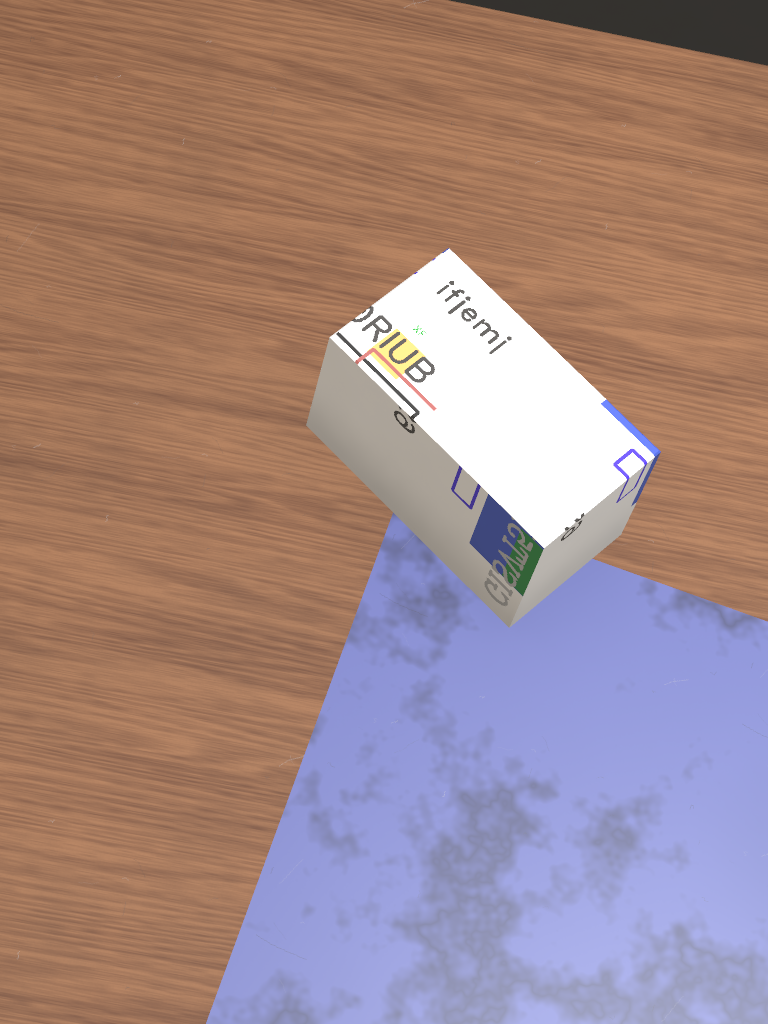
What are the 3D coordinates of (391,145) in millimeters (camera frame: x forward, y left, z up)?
(1347, -3, 162)

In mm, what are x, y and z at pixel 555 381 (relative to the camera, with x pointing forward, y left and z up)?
(1215, -68, 52)

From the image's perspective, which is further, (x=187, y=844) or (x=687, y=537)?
(x=687, y=537)

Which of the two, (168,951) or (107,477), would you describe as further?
(107,477)

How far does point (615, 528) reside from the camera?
1.254 meters

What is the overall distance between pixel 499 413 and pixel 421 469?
40 millimetres

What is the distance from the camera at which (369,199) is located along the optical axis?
1.332 meters

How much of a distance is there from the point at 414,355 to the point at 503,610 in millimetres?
112

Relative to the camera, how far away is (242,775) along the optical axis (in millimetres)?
1196

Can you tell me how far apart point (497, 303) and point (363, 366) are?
64 millimetres

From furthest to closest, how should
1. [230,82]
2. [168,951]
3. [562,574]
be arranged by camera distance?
[230,82] → [562,574] → [168,951]

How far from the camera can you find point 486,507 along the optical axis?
47.07 inches

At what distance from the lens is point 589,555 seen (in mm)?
1255

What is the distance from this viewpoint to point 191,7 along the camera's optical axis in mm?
1365

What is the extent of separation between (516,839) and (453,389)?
0.589ft

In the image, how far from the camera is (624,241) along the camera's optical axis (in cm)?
134.2

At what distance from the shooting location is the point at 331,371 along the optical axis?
122.6 cm
